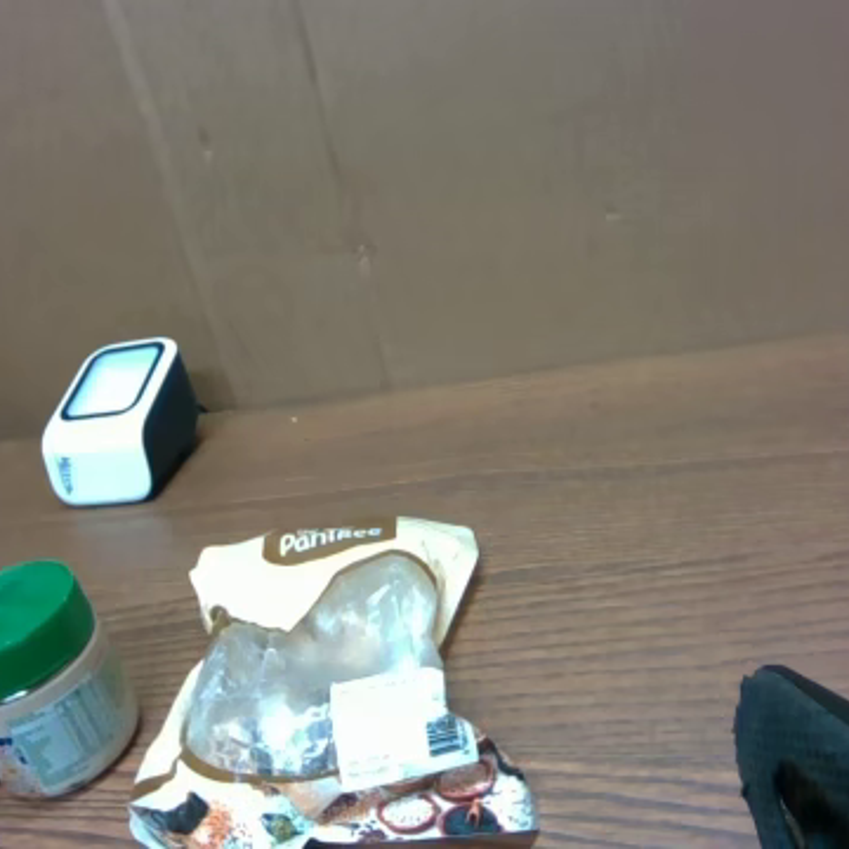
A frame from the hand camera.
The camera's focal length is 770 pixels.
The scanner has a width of 11.9 cm.
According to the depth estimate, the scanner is 56.2 cm from the camera.
